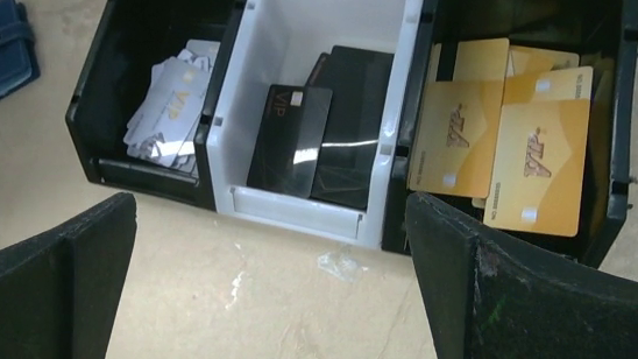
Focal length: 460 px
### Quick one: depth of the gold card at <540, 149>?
The camera is 28.4 cm from the gold card at <540, 149>.

